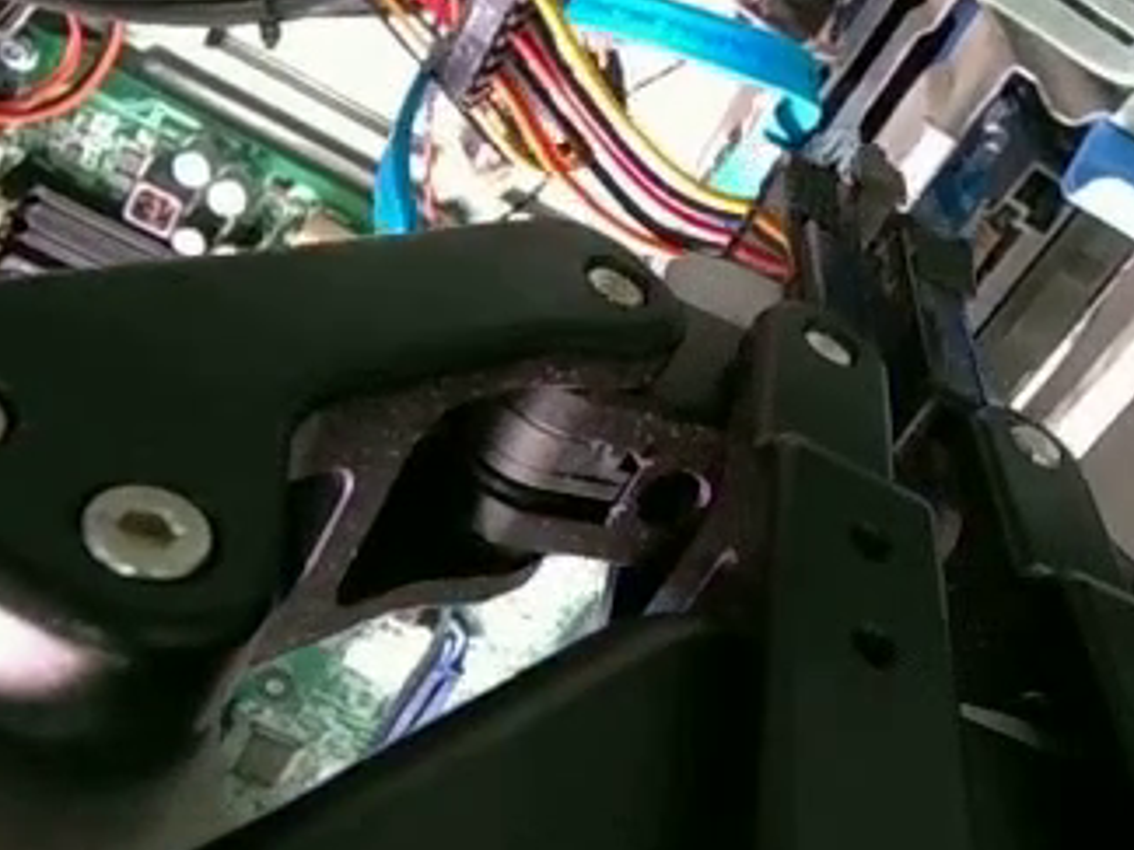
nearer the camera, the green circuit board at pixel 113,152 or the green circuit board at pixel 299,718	The green circuit board at pixel 113,152
